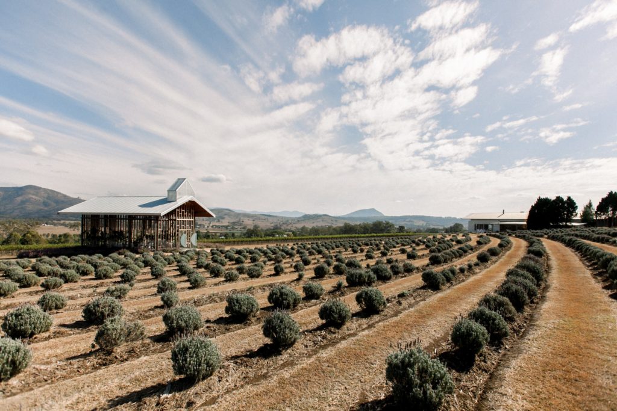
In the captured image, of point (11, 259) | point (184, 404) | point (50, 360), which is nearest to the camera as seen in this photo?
point (184, 404)

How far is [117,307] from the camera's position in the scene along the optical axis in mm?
11641

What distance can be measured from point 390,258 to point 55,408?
3237 cm

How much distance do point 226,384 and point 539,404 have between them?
712 cm

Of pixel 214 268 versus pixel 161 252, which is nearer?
pixel 214 268

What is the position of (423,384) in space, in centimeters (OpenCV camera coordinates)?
(240, 372, 589)

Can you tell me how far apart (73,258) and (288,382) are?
32201 mm

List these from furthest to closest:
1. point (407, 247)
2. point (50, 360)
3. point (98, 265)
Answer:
1. point (407, 247)
2. point (98, 265)
3. point (50, 360)

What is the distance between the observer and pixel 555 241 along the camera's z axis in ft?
159

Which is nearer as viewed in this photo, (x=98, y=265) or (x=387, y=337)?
(x=387, y=337)

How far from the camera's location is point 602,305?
12664 millimetres

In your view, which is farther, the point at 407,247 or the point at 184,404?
the point at 407,247

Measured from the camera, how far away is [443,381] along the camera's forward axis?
5977mm

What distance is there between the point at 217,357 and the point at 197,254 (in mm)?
31280

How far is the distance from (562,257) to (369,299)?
27813 millimetres

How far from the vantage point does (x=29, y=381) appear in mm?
6984

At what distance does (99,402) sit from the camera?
20.7ft

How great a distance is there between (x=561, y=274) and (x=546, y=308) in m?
10.4

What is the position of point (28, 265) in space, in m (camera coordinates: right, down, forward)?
(-25.28, 5.39, 25.61)

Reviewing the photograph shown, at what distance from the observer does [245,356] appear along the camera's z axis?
8.59 m

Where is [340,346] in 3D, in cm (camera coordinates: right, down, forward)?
(103, 461, 923)

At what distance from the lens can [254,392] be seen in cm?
670

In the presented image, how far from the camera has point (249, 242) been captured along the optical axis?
184 ft
